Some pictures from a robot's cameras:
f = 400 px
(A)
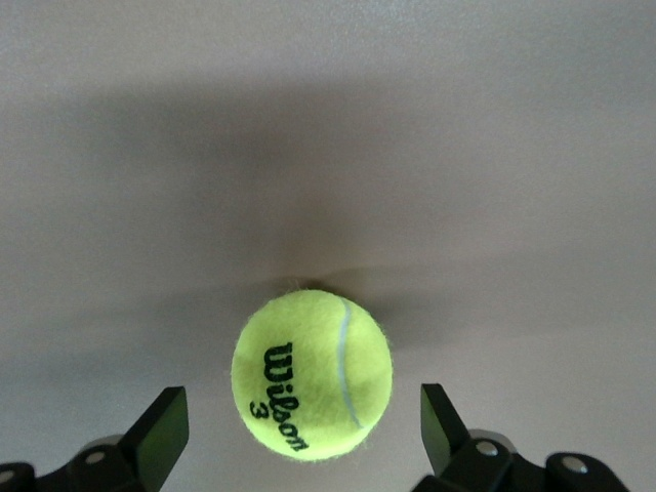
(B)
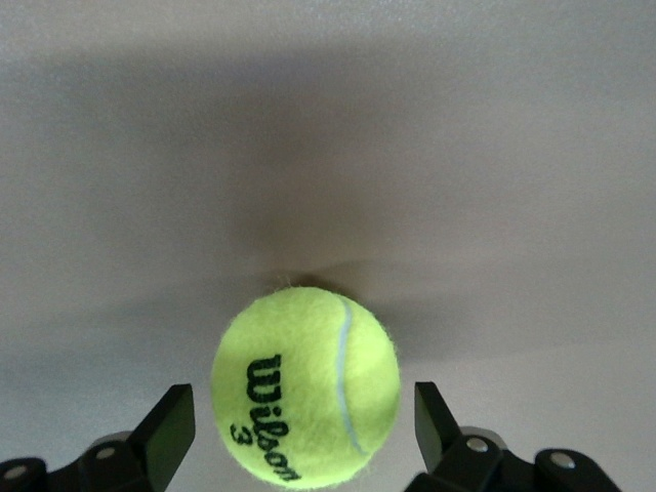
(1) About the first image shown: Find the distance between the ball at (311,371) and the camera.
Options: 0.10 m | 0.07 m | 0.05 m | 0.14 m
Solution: 0.14 m
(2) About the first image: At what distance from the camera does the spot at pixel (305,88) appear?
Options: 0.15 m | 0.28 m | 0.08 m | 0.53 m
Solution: 0.15 m
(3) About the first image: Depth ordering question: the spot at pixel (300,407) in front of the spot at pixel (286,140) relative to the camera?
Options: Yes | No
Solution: Yes
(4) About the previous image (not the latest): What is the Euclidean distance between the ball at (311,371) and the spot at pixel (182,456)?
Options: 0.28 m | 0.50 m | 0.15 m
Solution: 0.15 m
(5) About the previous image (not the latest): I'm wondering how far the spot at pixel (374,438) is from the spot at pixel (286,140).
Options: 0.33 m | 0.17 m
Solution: 0.17 m
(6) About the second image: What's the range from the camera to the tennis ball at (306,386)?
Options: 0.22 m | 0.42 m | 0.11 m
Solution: 0.11 m
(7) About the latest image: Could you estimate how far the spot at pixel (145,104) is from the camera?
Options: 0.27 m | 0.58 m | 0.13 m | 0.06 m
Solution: 0.13 m
